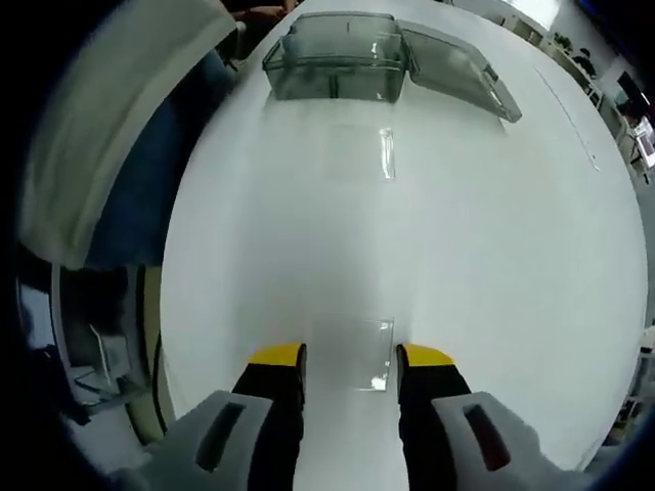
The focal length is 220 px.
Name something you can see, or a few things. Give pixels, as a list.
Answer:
- clear divider (375,353)

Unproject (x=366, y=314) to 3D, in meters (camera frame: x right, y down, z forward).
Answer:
(0.014, 0.039, 0.124)

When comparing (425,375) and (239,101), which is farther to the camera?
(239,101)

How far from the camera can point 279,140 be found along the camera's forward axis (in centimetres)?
14.9

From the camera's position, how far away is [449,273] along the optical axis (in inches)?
5.00

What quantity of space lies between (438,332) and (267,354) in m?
0.10

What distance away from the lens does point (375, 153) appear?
0.14 metres

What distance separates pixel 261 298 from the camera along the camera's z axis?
0.415 ft

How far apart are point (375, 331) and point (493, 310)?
8.8 cm

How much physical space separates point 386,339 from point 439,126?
0.17 m

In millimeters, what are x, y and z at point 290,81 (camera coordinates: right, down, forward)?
(-43, -137, 134)

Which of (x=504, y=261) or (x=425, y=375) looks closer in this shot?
(x=425, y=375)

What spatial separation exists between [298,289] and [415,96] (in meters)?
0.20

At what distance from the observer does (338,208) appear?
13.7cm

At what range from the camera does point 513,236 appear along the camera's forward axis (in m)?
0.13

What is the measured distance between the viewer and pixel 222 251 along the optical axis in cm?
13.3

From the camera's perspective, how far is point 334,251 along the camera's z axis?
0.13 m
